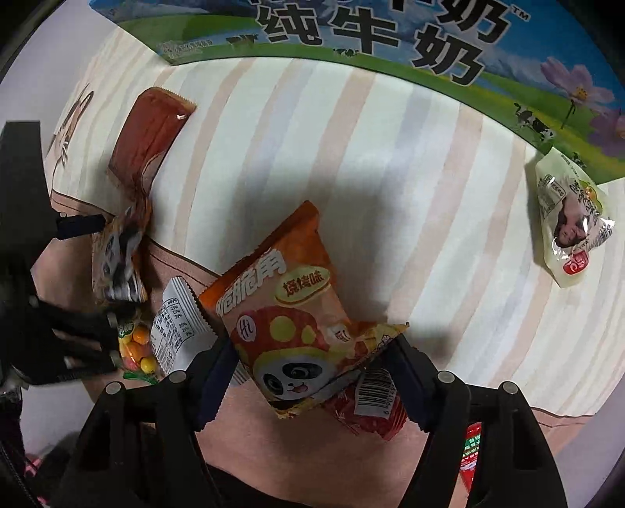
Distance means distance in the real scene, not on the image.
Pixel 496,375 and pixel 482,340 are 27 mm apart.
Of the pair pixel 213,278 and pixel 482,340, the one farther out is pixel 213,278.
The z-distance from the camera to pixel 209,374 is 72 mm.
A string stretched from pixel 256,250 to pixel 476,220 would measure 107 mm.
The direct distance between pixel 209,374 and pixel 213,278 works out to 63 mm.
